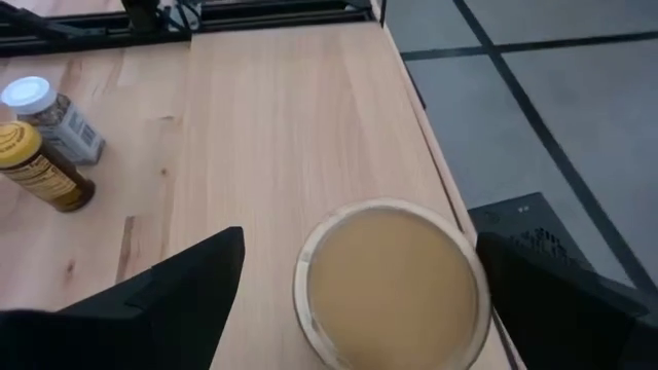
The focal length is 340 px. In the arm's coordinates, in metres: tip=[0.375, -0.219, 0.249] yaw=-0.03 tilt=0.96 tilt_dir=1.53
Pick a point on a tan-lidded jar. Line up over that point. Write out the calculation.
Tan-lidded jar: pixel (391, 283)
Spot straight below the gripper: (362, 243)
Gap right in the image ≈ 0.008 m
Gap up in the image ≈ -0.014 m
Image right, in the arm's axes = (cos(yaw), sin(yaw)) = (cos(-0.03), sin(-0.03)) = (1.000, -0.030)
Image up, in the arm's axes = (-sin(yaw), cos(yaw)) = (0.030, 1.000)
Move = gap right × image right + gap up × image up = 0.008 × (1.000, -0.030) + (-0.014) × (0.030, 1.000) = (0.008, -0.014) m
Goal = tip + move = (0.375, -0.219) + (0.008, -0.014) = (0.383, -0.233) m
Length of the move = √(0.008² + (-0.014)²) = 0.016 m
Lined up already (within 0.02 m)? 0.016 < 0.02, so yes
